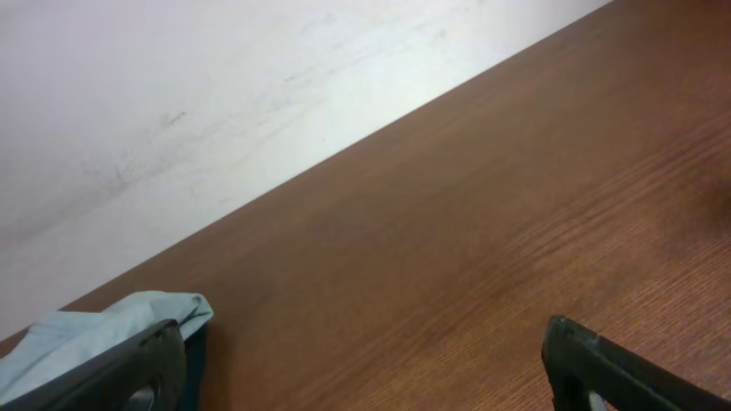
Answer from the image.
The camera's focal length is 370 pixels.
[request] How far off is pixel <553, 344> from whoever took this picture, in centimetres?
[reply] 9.1 cm.
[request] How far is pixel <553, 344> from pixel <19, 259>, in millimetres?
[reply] 706 mm.
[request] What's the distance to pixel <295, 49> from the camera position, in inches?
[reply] 22.0 in.
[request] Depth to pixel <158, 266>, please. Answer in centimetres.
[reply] 56.4 cm.
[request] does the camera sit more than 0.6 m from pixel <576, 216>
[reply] No.
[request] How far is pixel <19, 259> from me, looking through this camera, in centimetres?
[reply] 53.3 cm.
